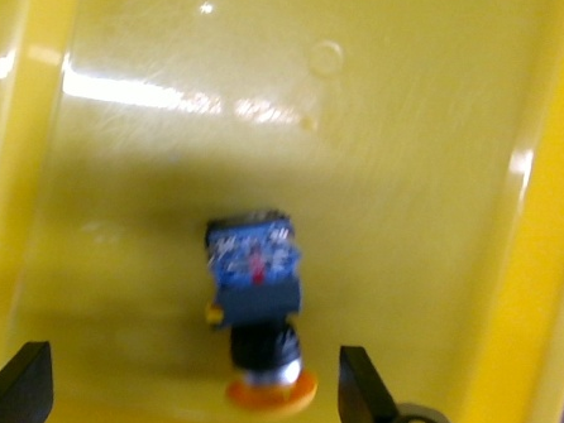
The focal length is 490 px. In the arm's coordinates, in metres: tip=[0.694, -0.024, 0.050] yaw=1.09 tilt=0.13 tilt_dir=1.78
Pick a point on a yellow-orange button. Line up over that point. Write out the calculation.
Yellow-orange button: pixel (256, 297)
Going straight down, the gripper lands at: (194, 309)
Error right in the picture ≈ 0.023 m
Error up in the picture ≈ 0.012 m
Picture right, in the arm's axes = (cos(yaw), sin(yaw)) = (cos(1.09), sin(1.09)) = (0.462, 0.887)
Picture up, in the arm's axes = (-sin(yaw), cos(yaw)) = (-0.887, 0.462)
Move = error right * picture right + error up * picture up = 0.023 * (0.462, 0.887) + 0.012 * (-0.887, 0.462) = (0.000, 0.026) m
New position = tip + move = (0.694, -0.024) + (0.000, 0.026) = (0.694, 0.002) m
Length of the move = sqrt(0.000^2 + 0.026^2) = 0.026 m
Already lined up (within 0.02 m)? 0.026 >= 0.02, so no
